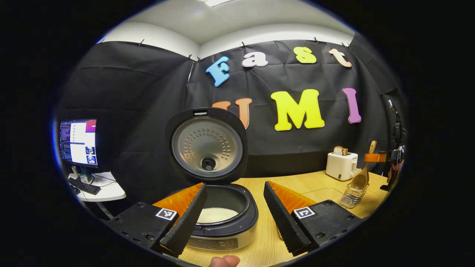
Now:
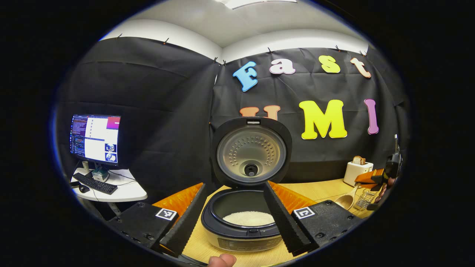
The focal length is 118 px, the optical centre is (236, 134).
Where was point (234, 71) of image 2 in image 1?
[207, 67]
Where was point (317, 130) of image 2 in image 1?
[291, 121]
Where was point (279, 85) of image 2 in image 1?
[251, 77]
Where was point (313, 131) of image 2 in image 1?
[286, 122]
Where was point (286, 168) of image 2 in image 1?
[245, 160]
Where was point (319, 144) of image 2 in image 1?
[295, 135]
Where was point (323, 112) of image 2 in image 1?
[297, 102]
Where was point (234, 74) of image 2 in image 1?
[207, 70]
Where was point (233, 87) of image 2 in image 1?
[206, 83]
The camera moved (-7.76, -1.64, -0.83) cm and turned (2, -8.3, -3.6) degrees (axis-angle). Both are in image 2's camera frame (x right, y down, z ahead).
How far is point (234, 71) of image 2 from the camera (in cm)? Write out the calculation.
In image 1: (207, 67)
Lens distortion: too large to triangulate
Depth by eye ≈ 101.5 cm
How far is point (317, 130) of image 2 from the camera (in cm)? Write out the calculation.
In image 1: (291, 121)
Lens distortion: too large to triangulate
Depth by eye ≈ 62.5 cm
